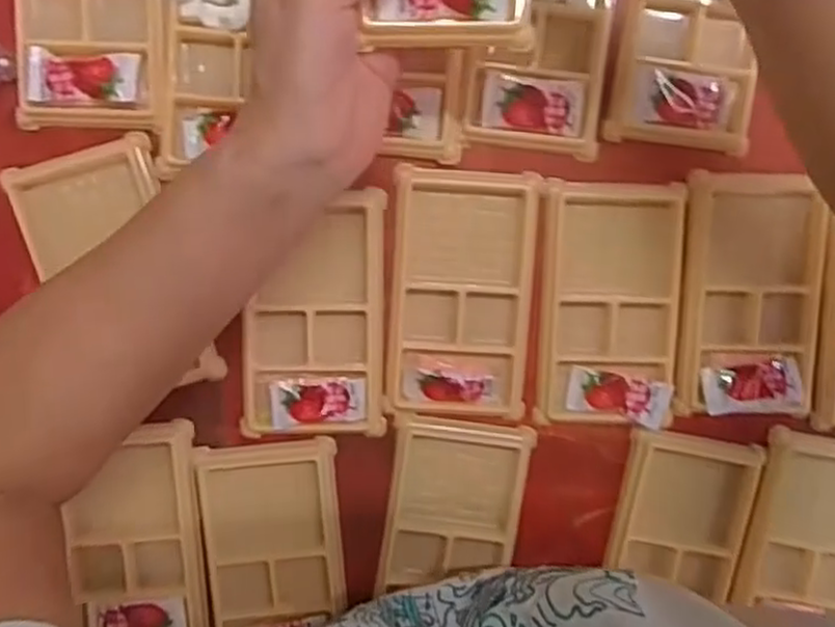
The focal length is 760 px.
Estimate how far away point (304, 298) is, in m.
0.41
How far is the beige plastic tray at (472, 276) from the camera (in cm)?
41.5
